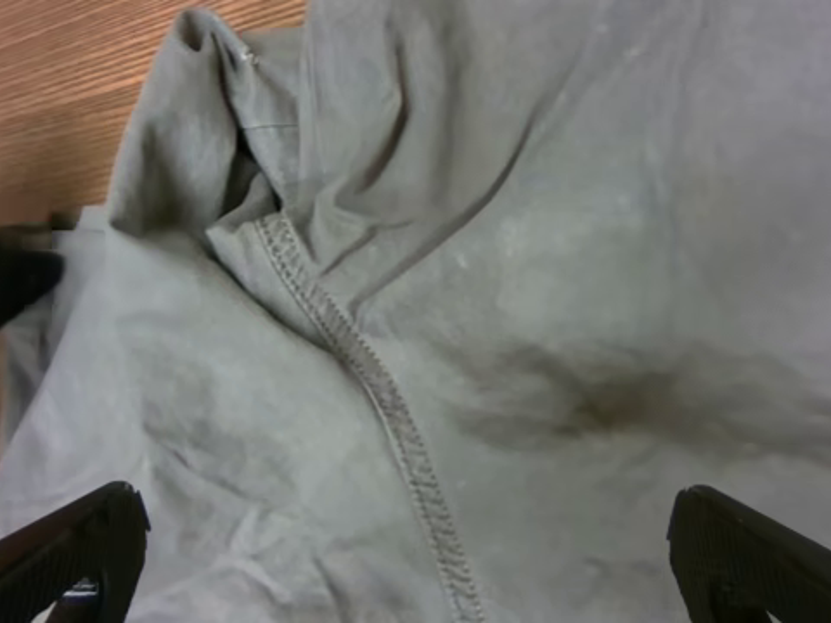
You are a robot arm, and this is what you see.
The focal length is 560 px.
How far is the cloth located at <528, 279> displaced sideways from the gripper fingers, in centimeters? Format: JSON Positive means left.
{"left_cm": -4.5}

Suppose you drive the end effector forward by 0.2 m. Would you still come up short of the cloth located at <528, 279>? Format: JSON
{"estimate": false}

